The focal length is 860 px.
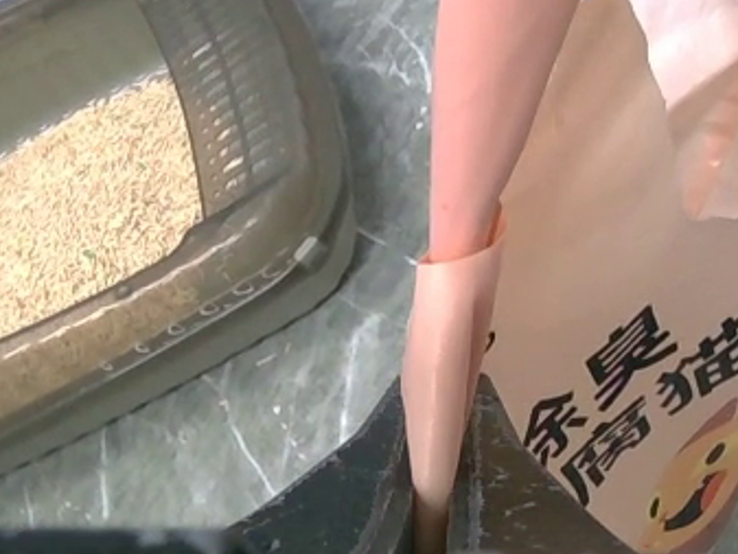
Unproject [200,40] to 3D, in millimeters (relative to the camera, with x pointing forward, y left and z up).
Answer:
(465, 87, 124)

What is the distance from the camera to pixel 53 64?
55.7 cm

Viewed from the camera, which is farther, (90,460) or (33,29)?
(33,29)

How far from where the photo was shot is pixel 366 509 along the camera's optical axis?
0.285 ft

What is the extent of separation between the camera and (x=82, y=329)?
0.395 metres

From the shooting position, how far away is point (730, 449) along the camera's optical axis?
0.244 metres

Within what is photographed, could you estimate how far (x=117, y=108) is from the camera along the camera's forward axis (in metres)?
0.571

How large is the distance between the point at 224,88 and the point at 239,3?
52 millimetres

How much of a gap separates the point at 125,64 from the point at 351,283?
228 mm

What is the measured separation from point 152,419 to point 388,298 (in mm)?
141

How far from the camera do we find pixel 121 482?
1.496 feet

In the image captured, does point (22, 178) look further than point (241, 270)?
Yes

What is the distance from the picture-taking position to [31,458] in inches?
18.42

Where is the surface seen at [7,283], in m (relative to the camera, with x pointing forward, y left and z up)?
(0.528, 0.207, -0.004)

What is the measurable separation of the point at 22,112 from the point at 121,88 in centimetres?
6.3

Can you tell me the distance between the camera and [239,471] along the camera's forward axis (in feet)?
1.418

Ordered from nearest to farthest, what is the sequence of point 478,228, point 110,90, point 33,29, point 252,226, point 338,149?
point 478,228, point 252,226, point 338,149, point 33,29, point 110,90

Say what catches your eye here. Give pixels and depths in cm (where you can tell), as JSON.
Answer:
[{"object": "litter box", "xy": [277, 130], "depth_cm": 41.7}, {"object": "pouch", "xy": [666, 305]}]
